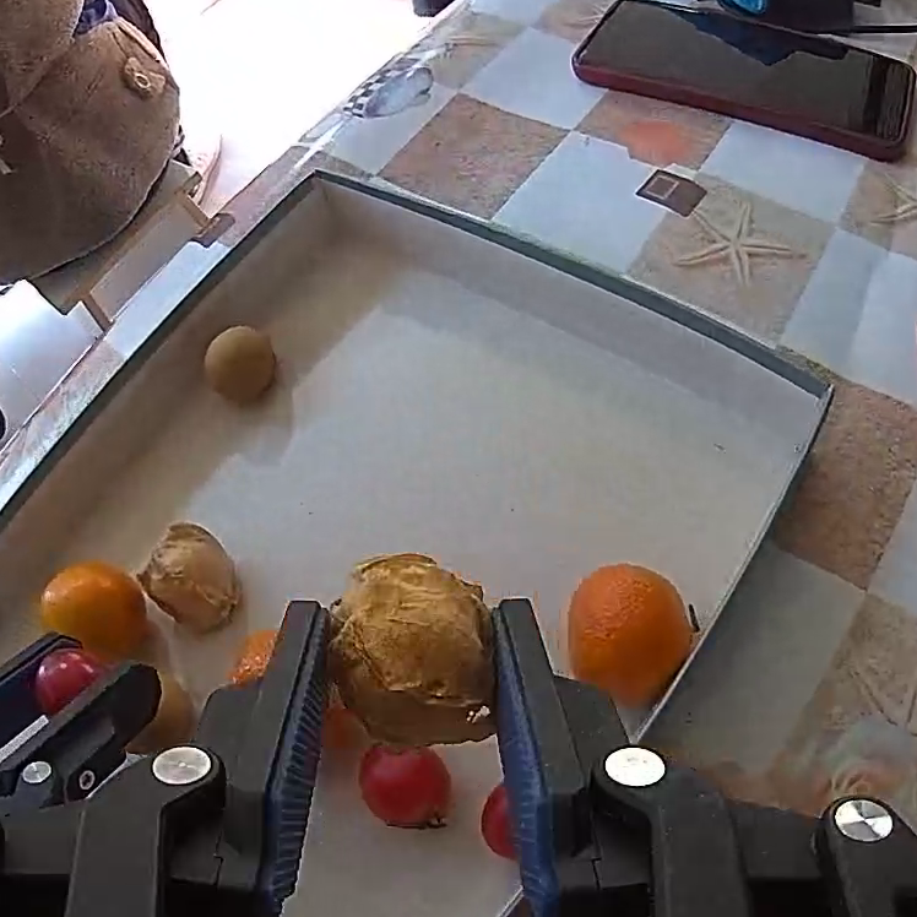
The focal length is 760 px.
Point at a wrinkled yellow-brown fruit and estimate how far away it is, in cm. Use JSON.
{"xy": [412, 628], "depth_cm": 10.2}
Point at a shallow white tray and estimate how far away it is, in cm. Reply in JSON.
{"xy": [479, 401], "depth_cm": 25.1}
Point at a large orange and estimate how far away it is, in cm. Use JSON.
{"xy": [630, 633], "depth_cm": 17.0}
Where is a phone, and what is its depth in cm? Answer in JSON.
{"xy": [807, 85], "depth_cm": 28.3}
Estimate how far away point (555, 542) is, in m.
0.22
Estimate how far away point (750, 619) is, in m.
0.19
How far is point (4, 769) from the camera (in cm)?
13.6
